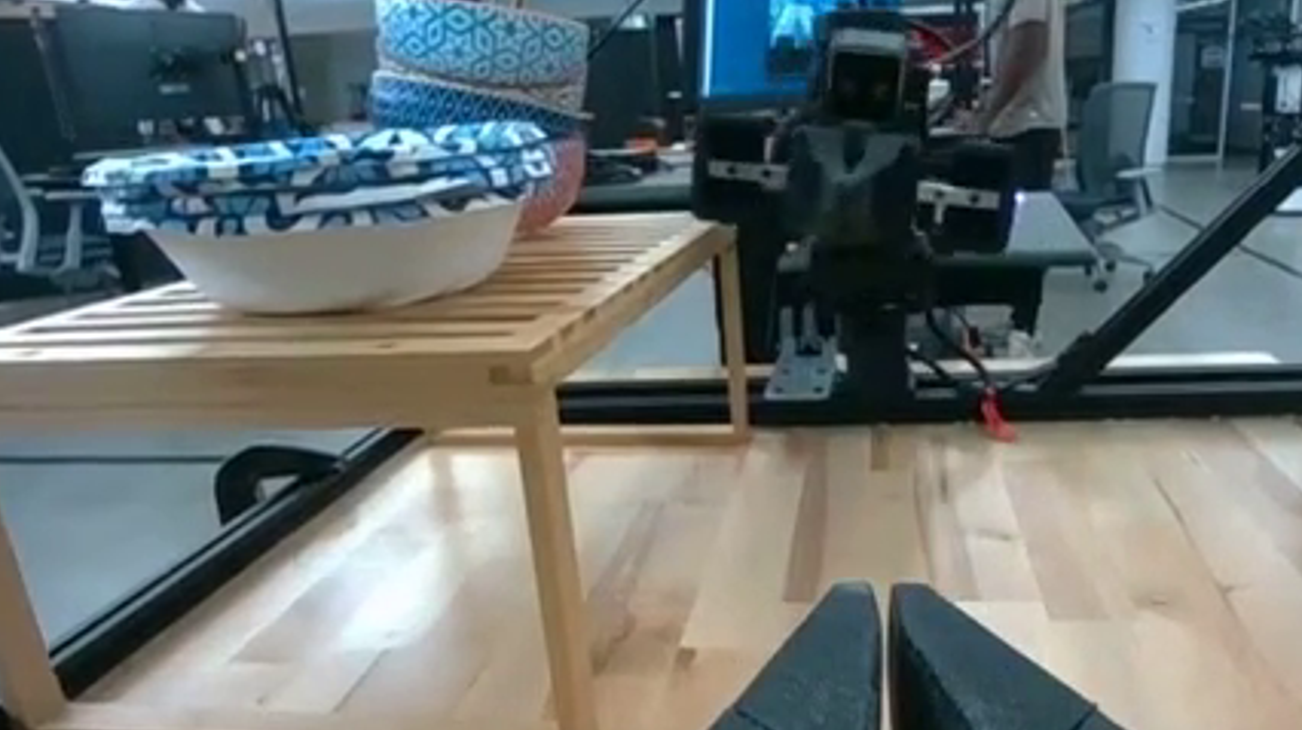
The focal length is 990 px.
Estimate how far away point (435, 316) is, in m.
0.39
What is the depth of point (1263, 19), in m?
4.47
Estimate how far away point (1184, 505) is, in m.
0.59
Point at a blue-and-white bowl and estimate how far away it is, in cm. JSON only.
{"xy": [459, 41], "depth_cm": 50.0}
